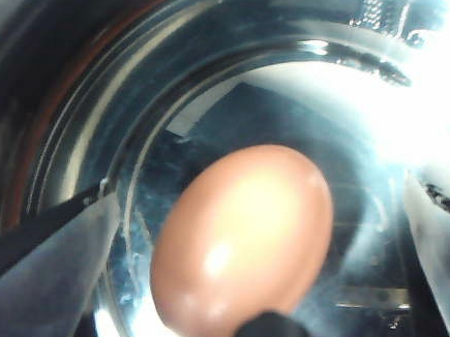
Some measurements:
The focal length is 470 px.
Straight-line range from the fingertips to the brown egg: 0.026 m.
